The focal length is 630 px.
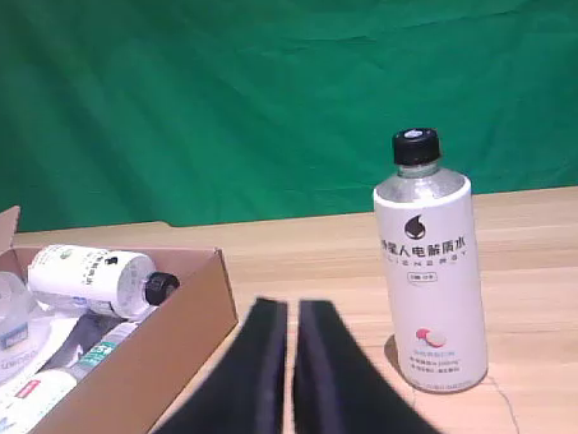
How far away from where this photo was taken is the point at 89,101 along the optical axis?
3.760 ft

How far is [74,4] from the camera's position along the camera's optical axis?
3.567 feet

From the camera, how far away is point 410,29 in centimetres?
96.3

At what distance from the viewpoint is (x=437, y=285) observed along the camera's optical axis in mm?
423

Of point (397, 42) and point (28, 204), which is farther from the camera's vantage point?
point (28, 204)

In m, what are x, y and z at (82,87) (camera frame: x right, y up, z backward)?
(-0.374, 0.235, -1.140)

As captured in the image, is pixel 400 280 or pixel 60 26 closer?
pixel 400 280

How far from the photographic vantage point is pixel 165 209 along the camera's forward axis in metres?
1.201

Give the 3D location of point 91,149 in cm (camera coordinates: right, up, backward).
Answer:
(-37.4, 12.7, -119.3)

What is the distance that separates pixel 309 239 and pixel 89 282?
0.905 ft

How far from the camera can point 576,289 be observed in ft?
1.807

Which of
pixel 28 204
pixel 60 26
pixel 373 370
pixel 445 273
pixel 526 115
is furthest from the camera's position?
pixel 28 204

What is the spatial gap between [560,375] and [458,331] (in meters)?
0.085

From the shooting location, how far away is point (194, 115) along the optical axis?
3.676ft

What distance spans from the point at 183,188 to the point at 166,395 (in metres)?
0.711

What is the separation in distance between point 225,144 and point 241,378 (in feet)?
3.478

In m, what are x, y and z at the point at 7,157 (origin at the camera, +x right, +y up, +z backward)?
(-0.557, 0.118, -1.252)

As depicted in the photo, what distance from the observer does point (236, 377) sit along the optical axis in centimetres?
8.9

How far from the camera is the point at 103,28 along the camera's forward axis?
1.092 meters

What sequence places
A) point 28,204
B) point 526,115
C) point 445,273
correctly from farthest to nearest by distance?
point 28,204
point 526,115
point 445,273

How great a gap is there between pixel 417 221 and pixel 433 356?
4.16 inches

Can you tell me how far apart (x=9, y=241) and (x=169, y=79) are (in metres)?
0.494

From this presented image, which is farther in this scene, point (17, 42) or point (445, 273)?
point (17, 42)
